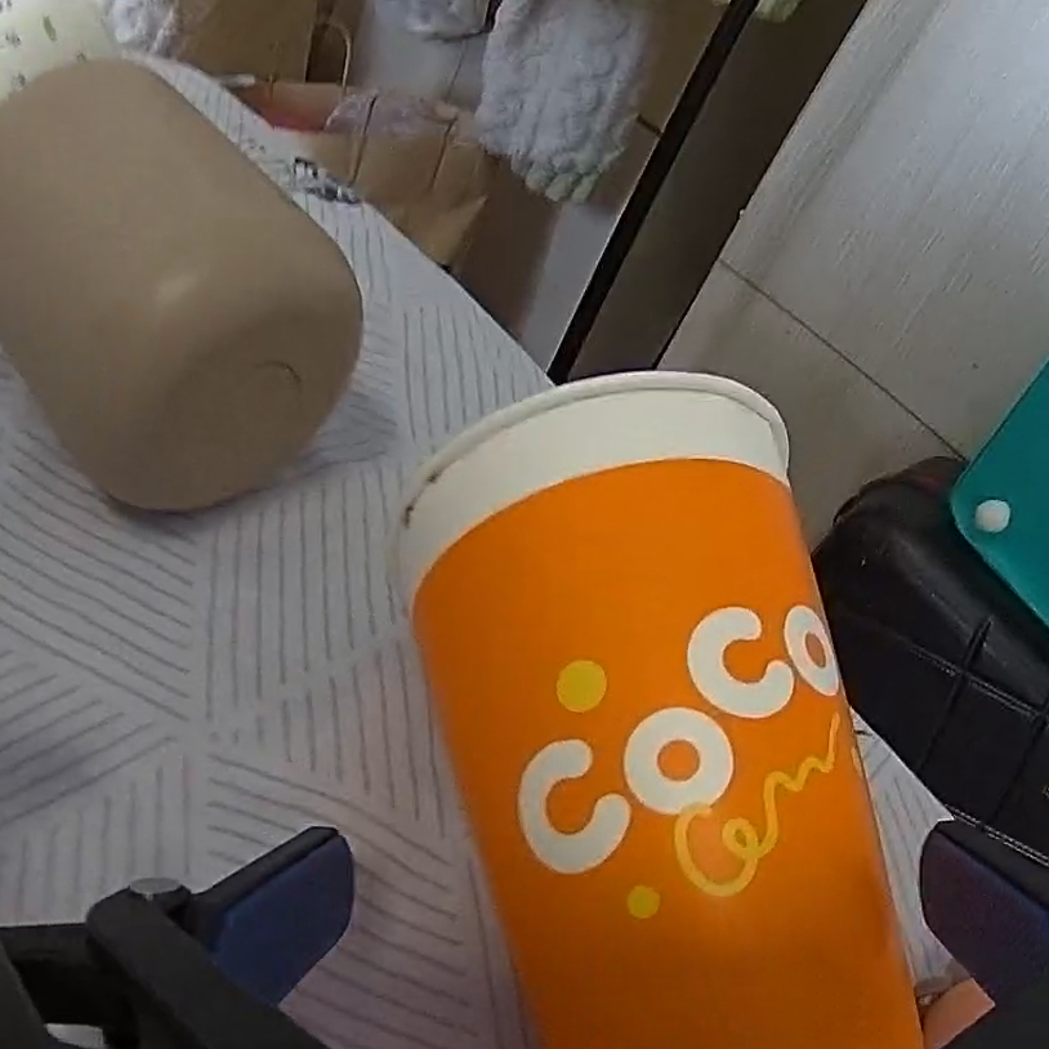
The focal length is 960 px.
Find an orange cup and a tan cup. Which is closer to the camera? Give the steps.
Orange cup: at (607, 567), depth ≈ 14.2 cm
Tan cup: at (177, 317), depth ≈ 16.4 cm
Compare the depths: 14.2 < 16.4
Answer: orange cup
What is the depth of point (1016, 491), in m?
0.639
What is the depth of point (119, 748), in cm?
16.9
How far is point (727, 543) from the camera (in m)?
0.146
